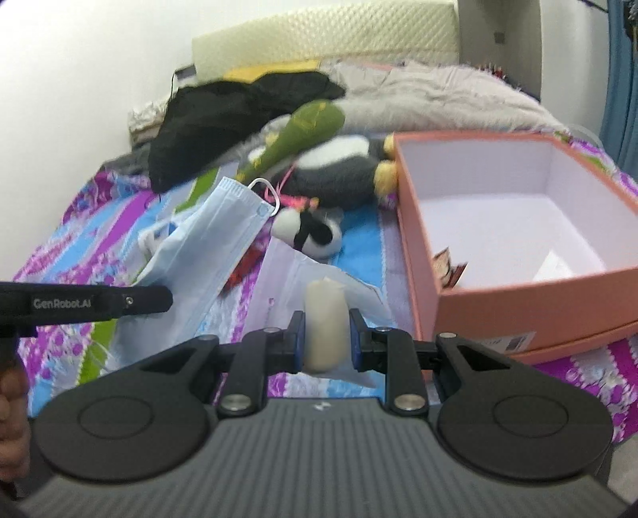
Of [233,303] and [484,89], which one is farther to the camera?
[484,89]

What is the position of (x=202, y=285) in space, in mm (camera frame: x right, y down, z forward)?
(-91, 30, 208)

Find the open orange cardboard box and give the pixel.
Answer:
(518,310)

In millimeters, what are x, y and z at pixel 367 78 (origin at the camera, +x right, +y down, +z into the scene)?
(172, -663, 1039)

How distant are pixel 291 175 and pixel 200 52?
1857mm

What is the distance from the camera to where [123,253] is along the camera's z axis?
47.7 cm

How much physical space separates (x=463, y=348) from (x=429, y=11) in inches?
84.85

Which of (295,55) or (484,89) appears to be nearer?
(484,89)

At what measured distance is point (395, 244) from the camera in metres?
0.407

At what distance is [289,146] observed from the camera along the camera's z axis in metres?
0.472

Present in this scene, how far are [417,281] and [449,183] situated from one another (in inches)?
10.51

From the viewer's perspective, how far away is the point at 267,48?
160.9 centimetres

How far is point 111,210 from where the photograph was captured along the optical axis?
66.0 centimetres

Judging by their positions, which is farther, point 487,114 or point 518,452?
point 487,114

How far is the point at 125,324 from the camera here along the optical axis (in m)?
0.171

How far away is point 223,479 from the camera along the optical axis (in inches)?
1.36

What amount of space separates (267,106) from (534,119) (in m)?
0.798

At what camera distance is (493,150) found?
42.0 cm
